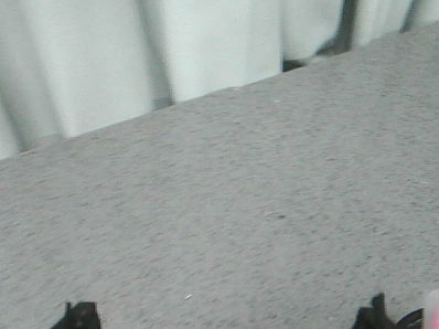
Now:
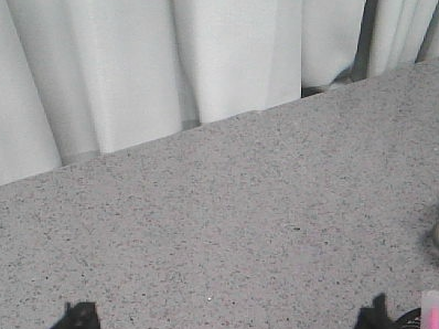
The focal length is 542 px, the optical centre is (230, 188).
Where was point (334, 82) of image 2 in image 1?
[316, 54]
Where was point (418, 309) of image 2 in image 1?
[420, 310]
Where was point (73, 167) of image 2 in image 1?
[33, 153]
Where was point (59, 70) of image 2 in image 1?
[12, 44]
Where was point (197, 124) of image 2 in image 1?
[170, 103]
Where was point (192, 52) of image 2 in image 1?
[163, 23]
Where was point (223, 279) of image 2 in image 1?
[203, 274]
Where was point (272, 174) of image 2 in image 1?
[254, 157]
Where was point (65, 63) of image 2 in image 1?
[19, 37]
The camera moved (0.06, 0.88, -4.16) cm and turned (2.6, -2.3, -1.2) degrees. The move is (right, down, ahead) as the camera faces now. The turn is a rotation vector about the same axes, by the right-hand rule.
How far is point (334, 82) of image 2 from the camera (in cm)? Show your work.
Match in image 1: (316, 54)
Lens distortion: small
Without the rotation = (316, 54) rotated by (-2.6, 2.3, 1.2) degrees = (340, 81)
Disparity in x = 340 − 334 = 6 px, too small to triangulate
Estimated depth ≈ 70.5 cm
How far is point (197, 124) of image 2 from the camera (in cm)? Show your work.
Match in image 1: (170, 103)
Lens distortion: small
Without the rotation = (170, 103) rotated by (-2.6, 2.3, 1.2) degrees = (194, 127)
Disparity in x = 194 − 197 = -3 px, too small to triangulate
Estimated depth ≈ 60.5 cm
